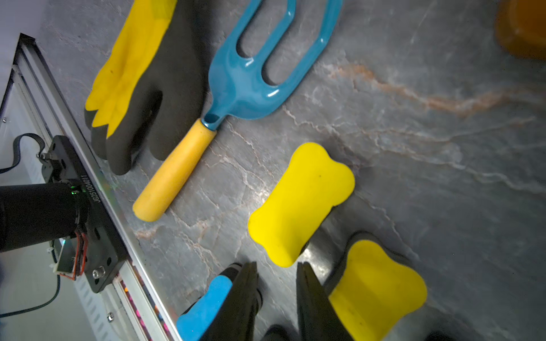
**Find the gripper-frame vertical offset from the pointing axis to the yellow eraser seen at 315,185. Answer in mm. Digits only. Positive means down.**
-31

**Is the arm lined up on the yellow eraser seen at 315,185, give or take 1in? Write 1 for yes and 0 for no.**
0

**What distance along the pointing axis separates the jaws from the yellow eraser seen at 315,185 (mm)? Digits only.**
28

